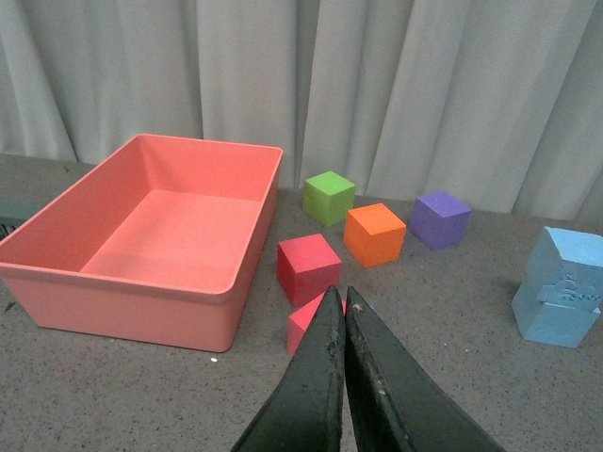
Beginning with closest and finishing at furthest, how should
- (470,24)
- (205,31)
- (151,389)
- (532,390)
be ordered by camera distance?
(151,389) < (532,390) < (470,24) < (205,31)

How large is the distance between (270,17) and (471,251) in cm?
46.1

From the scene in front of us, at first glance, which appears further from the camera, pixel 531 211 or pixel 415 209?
pixel 531 211

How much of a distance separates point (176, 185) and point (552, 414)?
1.968 ft

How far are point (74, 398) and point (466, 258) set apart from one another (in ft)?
1.705

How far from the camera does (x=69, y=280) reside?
340mm

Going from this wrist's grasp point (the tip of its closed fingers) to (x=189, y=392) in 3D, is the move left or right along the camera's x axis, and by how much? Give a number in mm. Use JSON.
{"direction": "left", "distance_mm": 117}

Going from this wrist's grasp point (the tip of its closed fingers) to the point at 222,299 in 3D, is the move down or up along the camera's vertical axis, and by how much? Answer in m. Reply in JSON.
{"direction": "down", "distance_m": 0.042}

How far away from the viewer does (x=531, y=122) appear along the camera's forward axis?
0.575 m

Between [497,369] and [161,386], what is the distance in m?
0.350

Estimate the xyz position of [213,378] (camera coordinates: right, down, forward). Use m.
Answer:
(-0.087, 0.146, 0.374)

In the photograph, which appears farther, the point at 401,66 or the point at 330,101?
the point at 330,101

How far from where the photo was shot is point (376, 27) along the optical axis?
1.802ft

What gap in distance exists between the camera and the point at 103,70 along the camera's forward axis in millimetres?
654

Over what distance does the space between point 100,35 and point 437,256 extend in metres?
0.654

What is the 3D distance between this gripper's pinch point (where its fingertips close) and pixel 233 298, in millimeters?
266

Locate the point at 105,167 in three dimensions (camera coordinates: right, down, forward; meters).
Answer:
(-0.272, -0.090, 0.518)

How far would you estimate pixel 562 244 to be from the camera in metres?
0.390

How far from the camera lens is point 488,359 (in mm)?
413

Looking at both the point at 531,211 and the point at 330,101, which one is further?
the point at 531,211

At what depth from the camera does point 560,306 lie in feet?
1.320

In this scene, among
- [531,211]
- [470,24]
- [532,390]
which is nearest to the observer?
[532,390]

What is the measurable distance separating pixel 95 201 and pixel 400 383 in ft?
1.738

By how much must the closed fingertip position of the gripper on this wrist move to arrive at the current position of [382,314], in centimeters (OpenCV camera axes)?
(8.8, 8.3, 35.4)

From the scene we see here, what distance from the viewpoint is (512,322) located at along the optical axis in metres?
0.459

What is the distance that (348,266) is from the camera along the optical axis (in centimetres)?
52.7

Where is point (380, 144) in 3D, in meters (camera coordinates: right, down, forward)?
(0.132, -0.145, 0.625)
